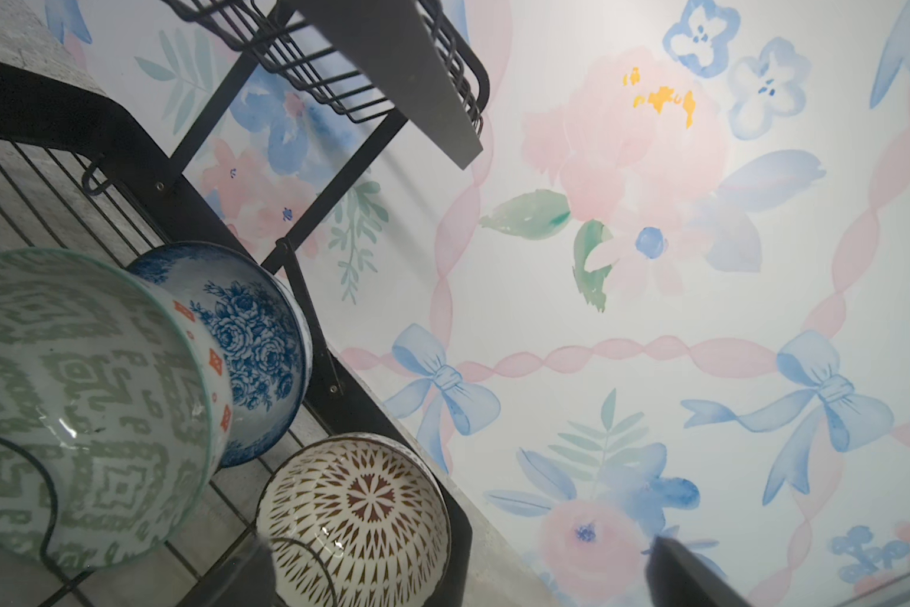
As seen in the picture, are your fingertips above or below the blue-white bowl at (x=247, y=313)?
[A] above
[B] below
[B] below
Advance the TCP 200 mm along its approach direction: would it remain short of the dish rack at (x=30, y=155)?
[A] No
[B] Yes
[B] Yes
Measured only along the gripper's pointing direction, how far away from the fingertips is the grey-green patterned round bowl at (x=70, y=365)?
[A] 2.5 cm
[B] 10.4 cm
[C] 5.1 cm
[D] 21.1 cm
[B] 10.4 cm
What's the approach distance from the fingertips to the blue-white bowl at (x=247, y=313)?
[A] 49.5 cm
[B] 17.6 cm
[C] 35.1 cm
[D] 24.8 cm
[B] 17.6 cm
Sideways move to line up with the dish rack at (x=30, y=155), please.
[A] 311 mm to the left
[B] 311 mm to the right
[A] 311 mm to the left
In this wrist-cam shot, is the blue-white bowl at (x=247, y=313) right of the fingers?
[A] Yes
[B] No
[B] No
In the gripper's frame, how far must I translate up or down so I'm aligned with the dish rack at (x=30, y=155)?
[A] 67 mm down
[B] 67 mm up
[B] 67 mm up
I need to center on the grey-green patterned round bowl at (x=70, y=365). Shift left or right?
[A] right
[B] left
[B] left
